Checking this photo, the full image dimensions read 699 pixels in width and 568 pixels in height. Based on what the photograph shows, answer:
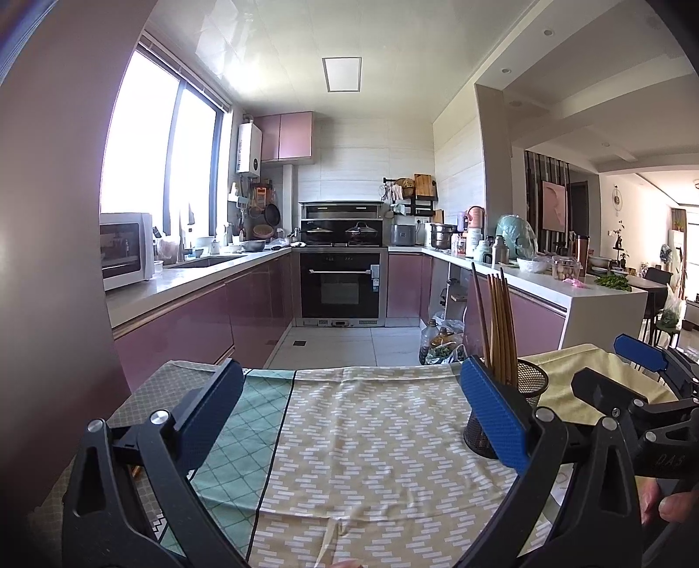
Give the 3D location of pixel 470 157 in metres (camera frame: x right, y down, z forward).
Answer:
(0.990, -1.041, 1.903)

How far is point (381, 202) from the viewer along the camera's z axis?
9.340ft

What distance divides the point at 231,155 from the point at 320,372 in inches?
96.50

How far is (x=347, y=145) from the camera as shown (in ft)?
9.214

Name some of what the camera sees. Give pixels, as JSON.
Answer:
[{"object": "mesh holder", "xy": [531, 385]}]

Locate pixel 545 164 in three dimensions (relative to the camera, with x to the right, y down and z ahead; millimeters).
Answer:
(2793, -1709, 2853)

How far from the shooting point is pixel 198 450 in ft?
0.211

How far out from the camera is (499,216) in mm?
1767

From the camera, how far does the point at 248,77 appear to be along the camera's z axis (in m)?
1.650

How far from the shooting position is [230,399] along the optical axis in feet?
0.307

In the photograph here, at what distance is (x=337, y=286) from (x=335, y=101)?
1.891 metres

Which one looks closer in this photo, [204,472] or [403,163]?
[204,472]

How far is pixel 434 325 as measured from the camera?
1.835 m

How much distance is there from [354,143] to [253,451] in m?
3.127

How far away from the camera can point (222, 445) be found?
0.837 feet

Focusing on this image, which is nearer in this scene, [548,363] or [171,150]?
[548,363]

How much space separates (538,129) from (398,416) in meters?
3.553

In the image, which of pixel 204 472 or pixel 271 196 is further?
pixel 271 196
